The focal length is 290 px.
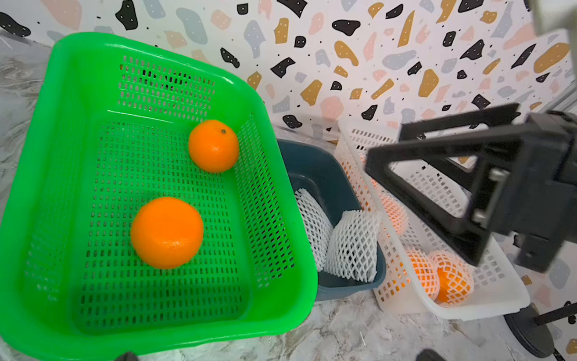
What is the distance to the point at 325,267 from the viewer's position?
0.417 metres

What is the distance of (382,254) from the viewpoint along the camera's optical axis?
425mm

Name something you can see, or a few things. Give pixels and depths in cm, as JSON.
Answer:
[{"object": "dark blue bin", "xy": [318, 167], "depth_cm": 52.5}]

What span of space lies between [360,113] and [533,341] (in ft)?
1.727

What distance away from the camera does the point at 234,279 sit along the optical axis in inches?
14.15

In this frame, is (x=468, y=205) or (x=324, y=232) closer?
(x=468, y=205)

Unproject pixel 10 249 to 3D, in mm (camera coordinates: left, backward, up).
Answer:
(194, -193, -45)

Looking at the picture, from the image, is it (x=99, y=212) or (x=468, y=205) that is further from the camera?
(x=99, y=212)

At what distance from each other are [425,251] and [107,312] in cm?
53.8

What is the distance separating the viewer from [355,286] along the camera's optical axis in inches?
14.40

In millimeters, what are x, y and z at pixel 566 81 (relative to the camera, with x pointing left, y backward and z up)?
(-594, -678, 195)

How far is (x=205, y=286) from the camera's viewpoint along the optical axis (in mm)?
337

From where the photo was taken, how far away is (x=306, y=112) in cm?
64.4

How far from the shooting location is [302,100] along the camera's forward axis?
0.621 m

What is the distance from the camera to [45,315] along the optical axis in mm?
218

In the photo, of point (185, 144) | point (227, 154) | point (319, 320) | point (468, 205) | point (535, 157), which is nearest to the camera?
point (535, 157)

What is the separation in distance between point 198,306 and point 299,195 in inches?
8.00

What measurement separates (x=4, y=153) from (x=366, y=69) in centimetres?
56.9
